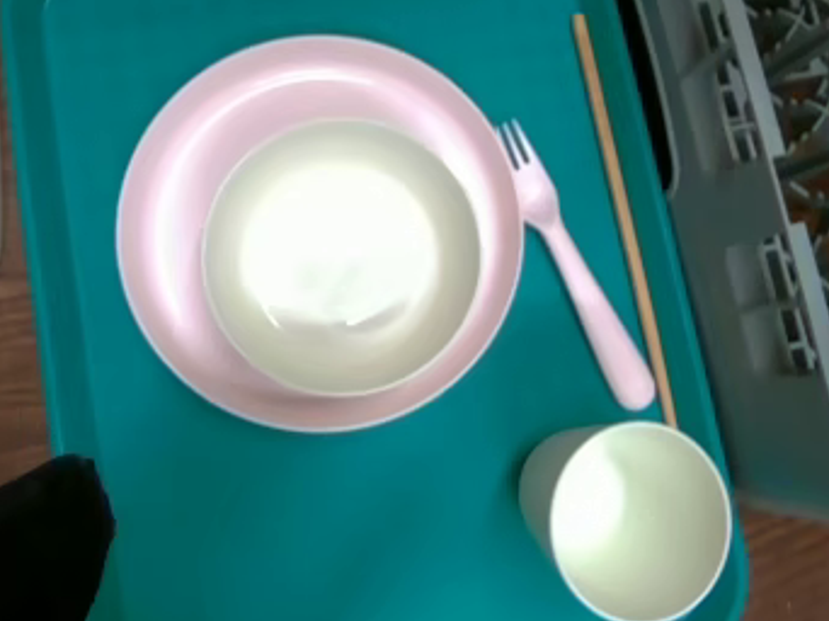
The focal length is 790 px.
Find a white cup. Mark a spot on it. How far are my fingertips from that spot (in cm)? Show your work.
Where the fingertips would meet: pixel (477, 500), depth: about 9.5 cm
White cup: pixel (624, 498), depth: about 36.5 cm
Ahead = object depth - fingertip depth = 36.5 - 9.5 = 27.0 cm
Right of the fingertips: about 6.6 cm
Down from the fingertips: about 9.5 cm
Distance = sqrt(ahead^2 + right^2 + down^2) = sqrt(27.0^2 + 6.6^2 + 9.5^2) = 29.4 cm
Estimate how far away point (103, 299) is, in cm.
35.9
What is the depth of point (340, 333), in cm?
37.2
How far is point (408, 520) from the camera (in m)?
0.371
